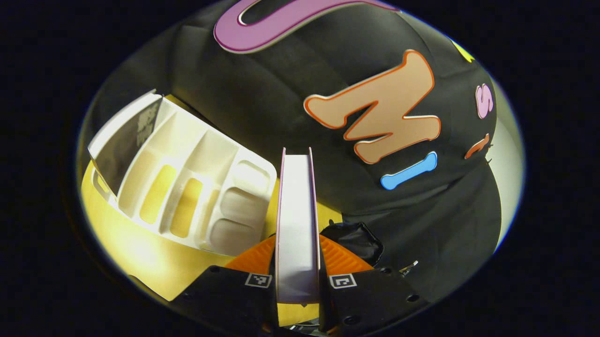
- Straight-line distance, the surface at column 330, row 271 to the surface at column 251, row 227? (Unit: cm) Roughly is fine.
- Approx. 23 cm.
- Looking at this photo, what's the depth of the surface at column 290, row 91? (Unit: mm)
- Approx. 286 mm.
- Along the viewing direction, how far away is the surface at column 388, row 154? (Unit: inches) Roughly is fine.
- Approx. 17 in.
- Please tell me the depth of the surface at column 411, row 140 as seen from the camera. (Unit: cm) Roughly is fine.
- Approx. 35 cm.
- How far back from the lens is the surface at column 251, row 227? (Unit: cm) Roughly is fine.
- Approx. 27 cm.
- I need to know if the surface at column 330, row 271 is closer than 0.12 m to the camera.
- Yes.
